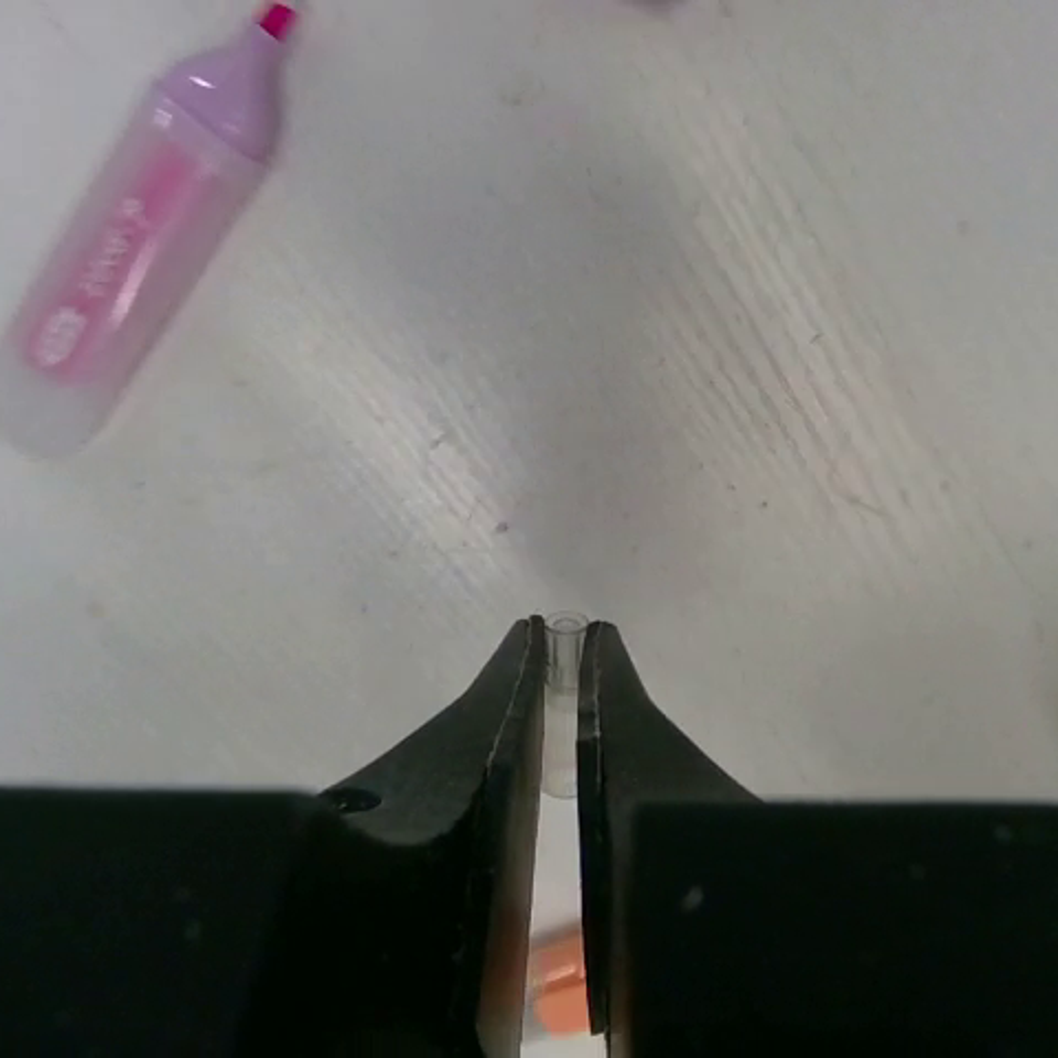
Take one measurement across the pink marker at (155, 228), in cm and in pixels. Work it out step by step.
Actual size: about 2.6 cm
Endpoints: (92, 190), (209, 261)
Apparent size = sqrt((209 - 92)^2 + (261 - 190)^2) = 137 px
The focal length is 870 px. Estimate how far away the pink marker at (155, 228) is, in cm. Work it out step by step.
Distance = focal length * actual size / apparent size = 870 * 2.6 / 137 = 16.5 cm
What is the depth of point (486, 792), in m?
0.076
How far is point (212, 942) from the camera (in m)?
0.030
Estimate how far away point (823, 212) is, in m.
0.174
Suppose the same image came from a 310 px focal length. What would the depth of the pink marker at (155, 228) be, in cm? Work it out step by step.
Distance = focal length * actual size / apparent size = 310 * 2.6 / 137 = 5.9 cm
